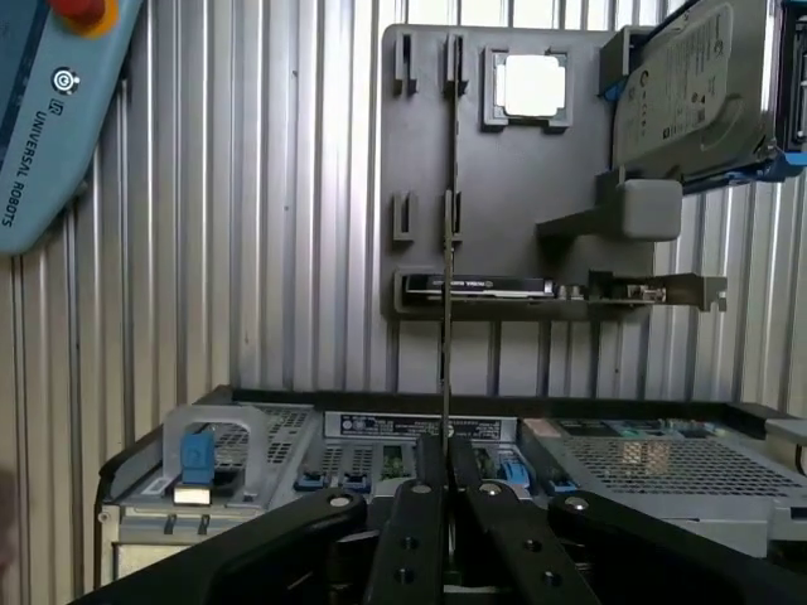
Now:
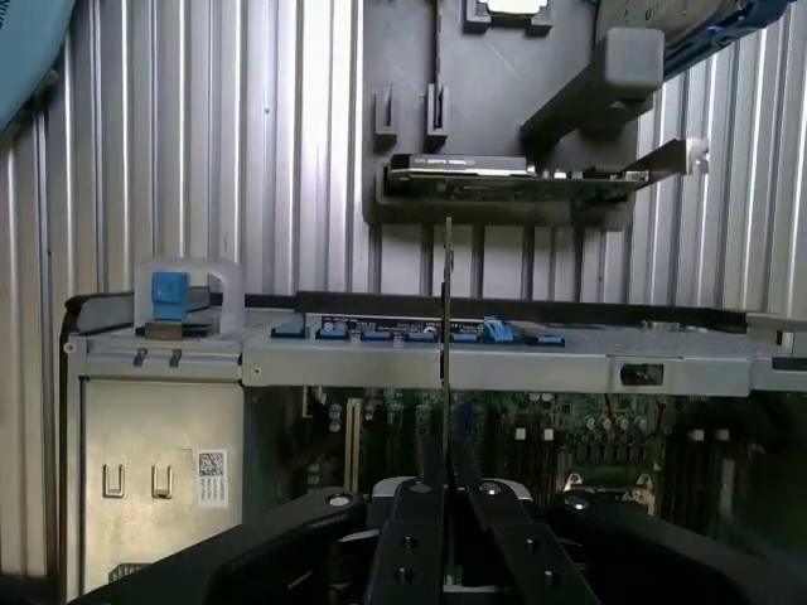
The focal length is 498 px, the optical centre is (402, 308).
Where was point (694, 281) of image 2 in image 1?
[712, 372]
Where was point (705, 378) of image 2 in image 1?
[720, 539]
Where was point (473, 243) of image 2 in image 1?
[490, 338]
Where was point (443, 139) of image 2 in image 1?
[460, 242]
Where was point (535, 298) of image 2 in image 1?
[551, 389]
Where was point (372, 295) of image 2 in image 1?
[390, 394]
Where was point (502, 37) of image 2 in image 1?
[519, 135]
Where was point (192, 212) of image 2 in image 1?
[214, 309]
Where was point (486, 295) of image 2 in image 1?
[502, 389]
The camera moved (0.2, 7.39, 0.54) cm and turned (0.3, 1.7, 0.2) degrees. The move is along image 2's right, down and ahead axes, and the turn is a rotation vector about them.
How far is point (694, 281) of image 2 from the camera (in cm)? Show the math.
In image 1: (712, 372)
Lens distortion: small
Corrected for the turn = (712, 372) rotated by (-0.3, -1.7, -0.2) degrees = (692, 372)
Parallax in y = 372 − 281 = 91 px
Pixels from centre = 372 − 308 = 64 px
Depth = (focal length × move down − pixels from centre × move ahead) ÷ parallax = (498 × 7.39 − 64 × 0.54) ÷ 91 = (3680.22 − 34.56) ÷ 91 = 3645.66 ÷ 91 = 40.1 cm
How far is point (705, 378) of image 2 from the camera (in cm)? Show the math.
In image 1: (720, 539)
Lens distortion: small
Corrected for the turn = (720, 539) rotated by (-0.3, -1.7, -0.2) degrees = (701, 537)
Parallax in y = 537 − 378 = 159 px
Pixels from centre = 537 − 308 = 229 px
Depth = (focal length × move down − pixels from centre × move ahead) ÷ parallax = (498 × 7.39 − 229 × 0.54) ÷ 159 = (3680.22 − 123.66) ÷ 159 = 3556.56 ÷ 159 = 22.4 cm
